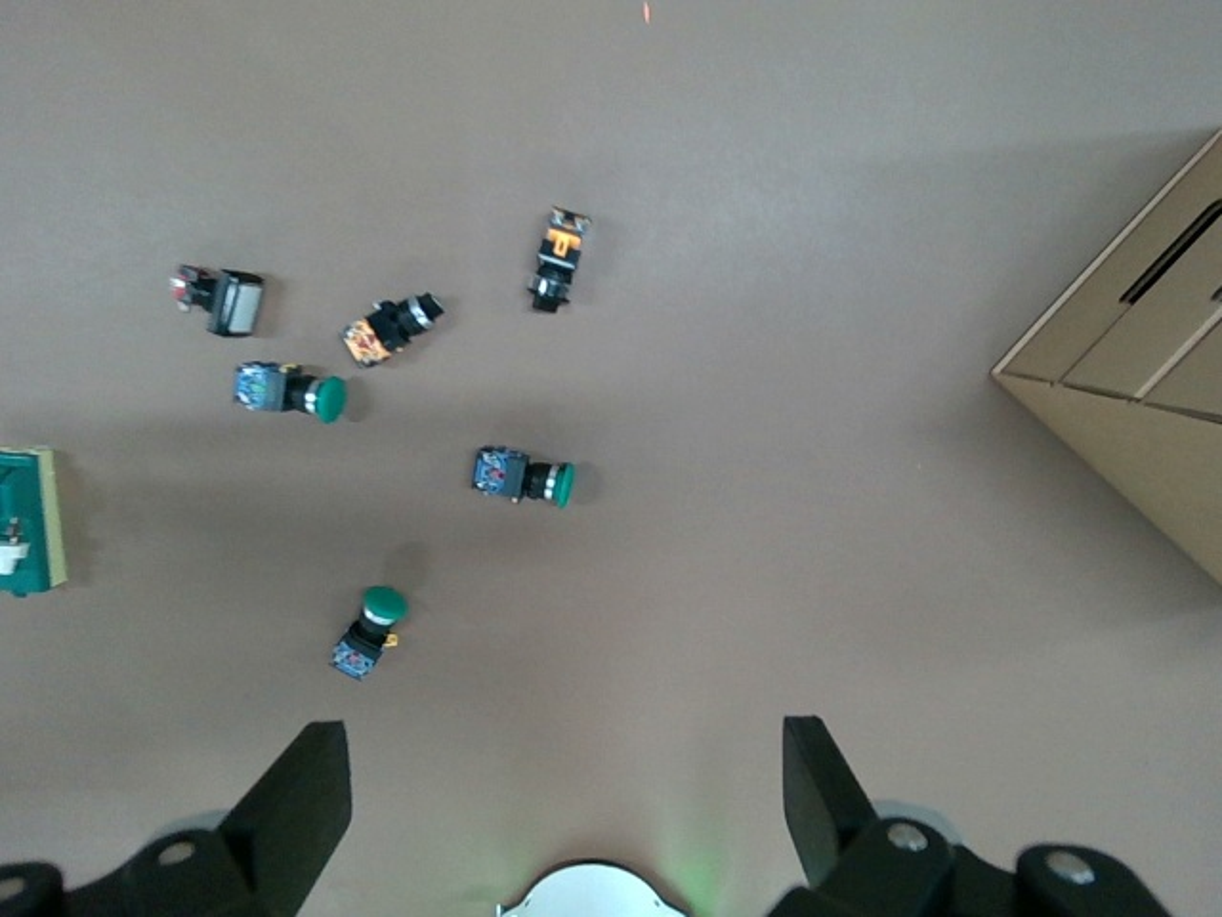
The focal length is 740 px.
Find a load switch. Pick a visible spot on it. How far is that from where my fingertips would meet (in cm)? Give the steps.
Where the fingertips would meet: pixel (566, 730), depth ≈ 16.4 cm
Load switch: pixel (29, 520), depth ≈ 60.4 cm
Ahead = object depth - fingertip depth = 60.4 - 16.4 = 44.0 cm
Right of the fingertips ≈ -47.3 cm
Down from the fingertips ≈ -1.1 cm
Straight-line distance = √(ahead² + right² + down²) = √(44.0² + (-47.3)² + (-1.1)²) = 64.6 cm
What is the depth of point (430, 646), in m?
0.658
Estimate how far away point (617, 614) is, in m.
0.649
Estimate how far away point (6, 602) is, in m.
0.653
